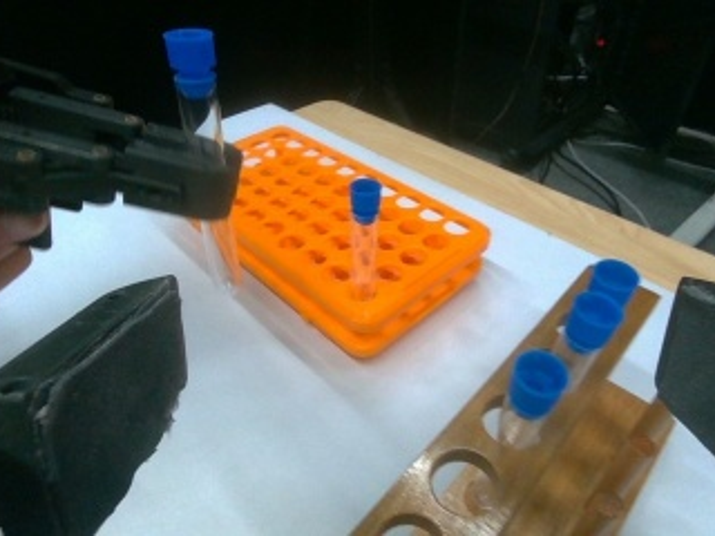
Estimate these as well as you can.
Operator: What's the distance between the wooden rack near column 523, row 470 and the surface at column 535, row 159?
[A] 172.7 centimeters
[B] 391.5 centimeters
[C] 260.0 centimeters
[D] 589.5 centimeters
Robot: A
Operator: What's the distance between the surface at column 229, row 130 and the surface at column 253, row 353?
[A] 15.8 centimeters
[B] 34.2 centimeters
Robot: B
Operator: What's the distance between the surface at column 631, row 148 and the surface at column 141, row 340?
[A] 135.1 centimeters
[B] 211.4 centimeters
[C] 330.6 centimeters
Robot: B
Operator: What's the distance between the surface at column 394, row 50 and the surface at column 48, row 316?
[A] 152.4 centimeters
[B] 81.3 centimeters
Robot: A
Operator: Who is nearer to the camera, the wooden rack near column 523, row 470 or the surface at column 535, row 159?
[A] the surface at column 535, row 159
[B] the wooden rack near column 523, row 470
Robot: B
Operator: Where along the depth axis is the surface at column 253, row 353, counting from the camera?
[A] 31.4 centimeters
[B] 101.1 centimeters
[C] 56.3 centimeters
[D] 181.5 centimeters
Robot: A
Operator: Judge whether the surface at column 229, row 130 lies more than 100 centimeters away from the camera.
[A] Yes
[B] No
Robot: B
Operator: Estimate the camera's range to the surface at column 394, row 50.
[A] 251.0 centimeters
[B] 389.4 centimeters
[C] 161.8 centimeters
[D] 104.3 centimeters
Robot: C
